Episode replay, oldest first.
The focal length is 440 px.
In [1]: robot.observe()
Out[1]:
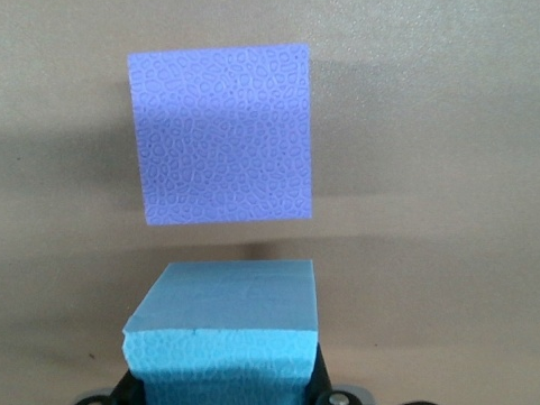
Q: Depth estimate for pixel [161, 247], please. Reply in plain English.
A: In camera coordinates, pixel [161, 247] has a depth of 218 millimeters.
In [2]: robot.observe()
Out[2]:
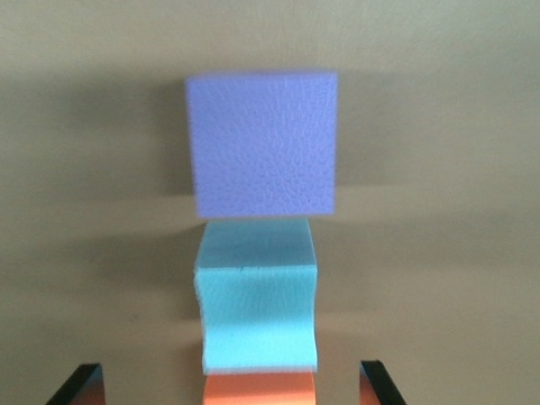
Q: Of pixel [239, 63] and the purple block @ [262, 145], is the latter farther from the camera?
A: no
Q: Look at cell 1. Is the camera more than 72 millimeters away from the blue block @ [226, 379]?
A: yes
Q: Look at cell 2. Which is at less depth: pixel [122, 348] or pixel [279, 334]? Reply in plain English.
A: Looking at pixel [122, 348] and pixel [279, 334], the camera sits closer to pixel [279, 334].
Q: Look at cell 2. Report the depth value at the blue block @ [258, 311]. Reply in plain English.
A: Relative to the camera, the blue block @ [258, 311] sits at a depth of 203 millimeters.
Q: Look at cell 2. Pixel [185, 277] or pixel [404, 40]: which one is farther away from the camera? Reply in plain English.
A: Of pixel [185, 277] and pixel [404, 40], the more remote from the camera is pixel [185, 277].
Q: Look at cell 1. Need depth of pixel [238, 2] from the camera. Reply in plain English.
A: Pixel [238, 2] has a depth from the camera of 190 millimeters.
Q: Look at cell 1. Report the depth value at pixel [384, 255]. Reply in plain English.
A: Along the camera's viewing axis, pixel [384, 255] is 218 millimeters out.
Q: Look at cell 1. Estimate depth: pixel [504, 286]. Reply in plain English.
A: The distance from the camera to pixel [504, 286] is 222 millimeters.
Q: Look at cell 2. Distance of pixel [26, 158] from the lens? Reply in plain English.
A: Pixel [26, 158] has a depth from the camera of 249 millimeters.
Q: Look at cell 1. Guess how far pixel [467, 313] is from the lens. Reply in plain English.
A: The distance from the camera to pixel [467, 313] is 226 millimeters.
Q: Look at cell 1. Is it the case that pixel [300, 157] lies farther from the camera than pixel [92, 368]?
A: no
